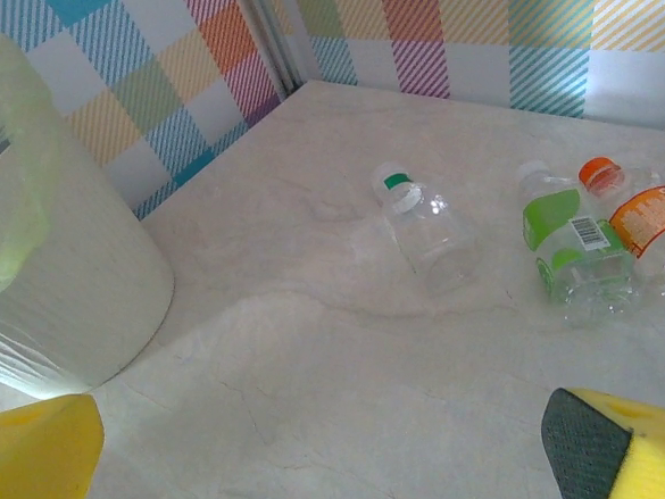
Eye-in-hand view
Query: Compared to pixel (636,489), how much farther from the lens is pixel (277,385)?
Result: 33.7 centimeters
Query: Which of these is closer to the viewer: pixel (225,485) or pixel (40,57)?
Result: Pixel (225,485)
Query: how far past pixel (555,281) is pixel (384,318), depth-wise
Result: 7.8 centimeters
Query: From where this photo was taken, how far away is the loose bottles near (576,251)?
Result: 33.8 centimeters
